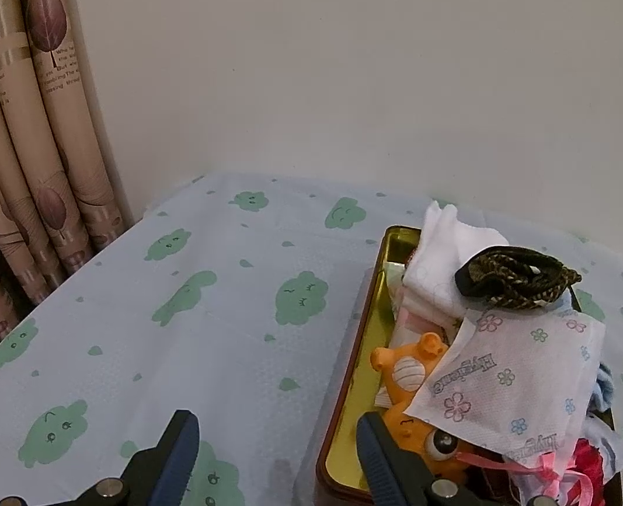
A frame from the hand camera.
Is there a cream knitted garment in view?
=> No.
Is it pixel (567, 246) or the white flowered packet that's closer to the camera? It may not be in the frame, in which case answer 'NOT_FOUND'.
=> The white flowered packet.
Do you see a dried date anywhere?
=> No.
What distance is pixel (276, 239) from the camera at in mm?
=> 361 mm.
